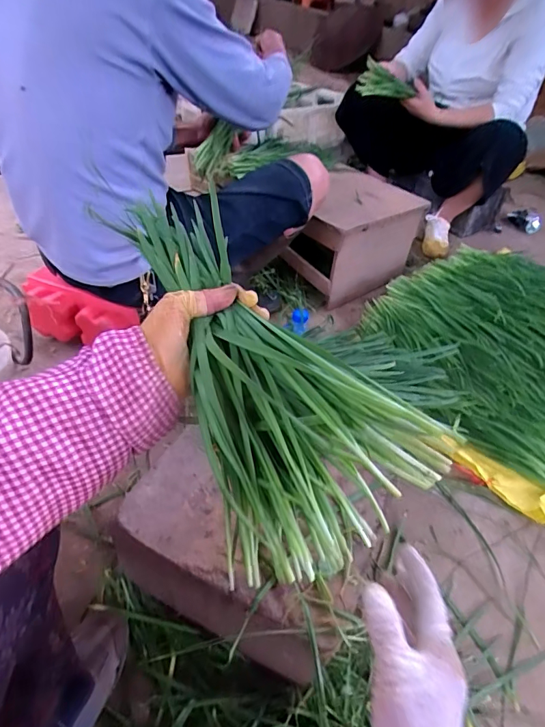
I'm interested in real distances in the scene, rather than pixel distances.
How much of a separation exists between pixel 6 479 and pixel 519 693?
71.1 centimetres

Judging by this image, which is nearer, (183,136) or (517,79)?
(183,136)

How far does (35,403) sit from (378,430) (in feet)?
0.786

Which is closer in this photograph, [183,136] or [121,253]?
[121,253]

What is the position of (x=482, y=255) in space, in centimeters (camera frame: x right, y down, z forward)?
(64.2, -33.1, 128.6)

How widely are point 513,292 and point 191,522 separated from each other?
101.9 cm

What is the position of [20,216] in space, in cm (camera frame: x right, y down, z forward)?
(-47.2, -27.5, 78.6)

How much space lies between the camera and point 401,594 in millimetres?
360

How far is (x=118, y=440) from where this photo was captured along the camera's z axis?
12.53 inches

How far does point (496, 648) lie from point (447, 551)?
0.143 metres

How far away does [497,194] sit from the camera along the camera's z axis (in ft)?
5.226

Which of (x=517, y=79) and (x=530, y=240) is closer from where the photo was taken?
(x=517, y=79)

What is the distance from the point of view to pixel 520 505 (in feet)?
2.607

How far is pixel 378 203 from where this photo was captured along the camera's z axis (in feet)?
3.803

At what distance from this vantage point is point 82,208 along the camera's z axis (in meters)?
0.696

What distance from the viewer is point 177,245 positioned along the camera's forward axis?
37.9 cm

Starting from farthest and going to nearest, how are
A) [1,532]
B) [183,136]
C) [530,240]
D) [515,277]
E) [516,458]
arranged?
[530,240], [515,277], [183,136], [516,458], [1,532]

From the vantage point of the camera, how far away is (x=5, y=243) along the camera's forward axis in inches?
50.17

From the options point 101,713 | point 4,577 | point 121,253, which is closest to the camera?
point 4,577

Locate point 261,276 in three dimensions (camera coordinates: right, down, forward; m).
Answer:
(-0.030, -0.250, 1.206)

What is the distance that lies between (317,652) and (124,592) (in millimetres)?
326

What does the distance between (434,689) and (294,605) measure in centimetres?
21.1

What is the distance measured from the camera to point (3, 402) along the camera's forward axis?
28.8cm
